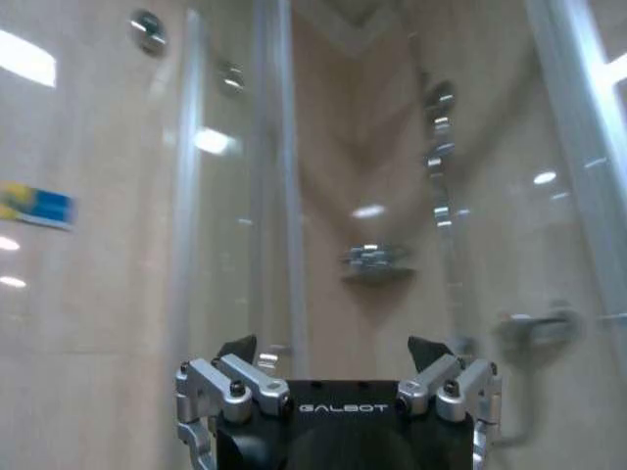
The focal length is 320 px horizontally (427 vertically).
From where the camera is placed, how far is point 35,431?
0.625 metres

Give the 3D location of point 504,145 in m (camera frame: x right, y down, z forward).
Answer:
(0.589, -0.220, 0.991)

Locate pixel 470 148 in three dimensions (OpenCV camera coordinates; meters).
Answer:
(0.519, -0.229, 1.065)

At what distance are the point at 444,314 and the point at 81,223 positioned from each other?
106.6cm

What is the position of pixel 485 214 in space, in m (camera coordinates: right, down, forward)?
(0.541, -0.057, 1.013)

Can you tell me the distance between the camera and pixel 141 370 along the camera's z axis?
0.756 metres

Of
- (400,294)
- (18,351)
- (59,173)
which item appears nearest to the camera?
(18,351)

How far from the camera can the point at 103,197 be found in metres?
0.791

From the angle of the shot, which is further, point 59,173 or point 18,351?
point 59,173

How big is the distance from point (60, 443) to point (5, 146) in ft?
1.642

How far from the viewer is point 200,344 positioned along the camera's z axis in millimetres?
811

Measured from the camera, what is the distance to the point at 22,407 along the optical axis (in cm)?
62.1

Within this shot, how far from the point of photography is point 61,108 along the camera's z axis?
77.4 cm

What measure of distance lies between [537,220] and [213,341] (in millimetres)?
941

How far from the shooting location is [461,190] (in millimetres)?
1070

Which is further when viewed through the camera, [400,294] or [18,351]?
[400,294]

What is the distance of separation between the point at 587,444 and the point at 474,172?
0.626 m

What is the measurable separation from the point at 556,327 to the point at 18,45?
144.4 cm

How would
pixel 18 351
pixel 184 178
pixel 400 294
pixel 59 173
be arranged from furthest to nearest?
pixel 400 294, pixel 184 178, pixel 59 173, pixel 18 351

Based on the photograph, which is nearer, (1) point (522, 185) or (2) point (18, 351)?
(2) point (18, 351)

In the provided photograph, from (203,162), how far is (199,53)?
0.941 ft

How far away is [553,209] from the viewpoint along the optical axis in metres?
0.884

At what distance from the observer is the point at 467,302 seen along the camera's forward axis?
40.05 inches
